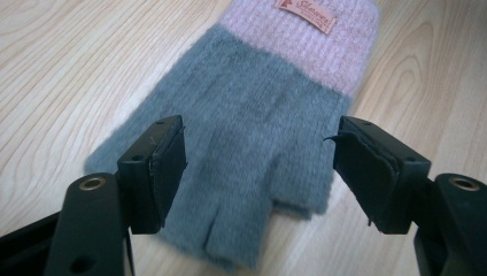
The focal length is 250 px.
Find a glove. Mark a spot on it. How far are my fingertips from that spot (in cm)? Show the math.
Where the fingertips would meet: pixel (254, 127), depth ~ 10.8 cm
Glove: pixel (259, 125), depth ~ 14.5 cm
Ahead = object depth - fingertip depth = 14.5 - 10.8 = 3.7 cm
Right of the fingertips ~ 0.4 cm
Down from the fingertips ~ -0.2 cm
Total distance = sqrt(ahead**2 + right**2 + down**2) = sqrt(3.7**2 + 0.4**2 + (-0.2)**2) = 3.7 cm
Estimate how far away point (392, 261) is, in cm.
13.4
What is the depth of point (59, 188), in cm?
13.0
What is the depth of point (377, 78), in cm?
16.9
